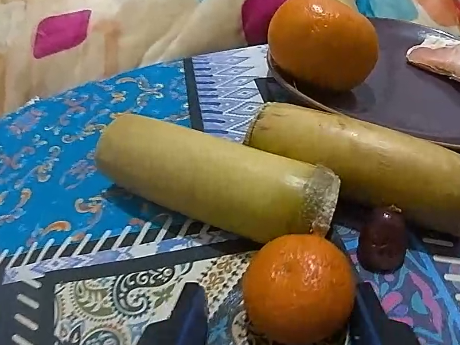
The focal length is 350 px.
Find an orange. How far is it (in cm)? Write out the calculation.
Position in the image: (299, 289)
Opposite edges: (242, 295), (356, 284)
Apparent size = √((356 − 242)² + (295 − 284)²) = 115 px
True size ≈ 3.5 cm
Distance from the camera = focal length × true size / apparent size = 350 × 3.5 / 115 = 10.7 cm
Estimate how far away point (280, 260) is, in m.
0.104
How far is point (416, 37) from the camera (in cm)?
26.9
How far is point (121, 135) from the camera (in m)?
0.146
